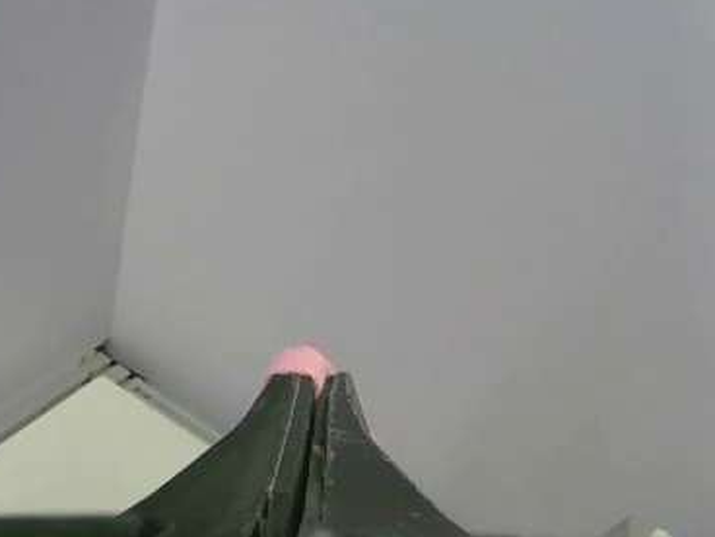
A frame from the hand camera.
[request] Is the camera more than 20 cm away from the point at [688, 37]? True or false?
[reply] true
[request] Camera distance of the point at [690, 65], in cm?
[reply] 53.6 cm
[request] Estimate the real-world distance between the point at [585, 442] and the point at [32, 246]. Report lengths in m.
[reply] 0.538 m
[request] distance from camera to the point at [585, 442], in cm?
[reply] 68.3 cm
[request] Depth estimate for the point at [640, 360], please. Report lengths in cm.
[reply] 63.2 cm
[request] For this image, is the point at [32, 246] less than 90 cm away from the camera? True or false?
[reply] true
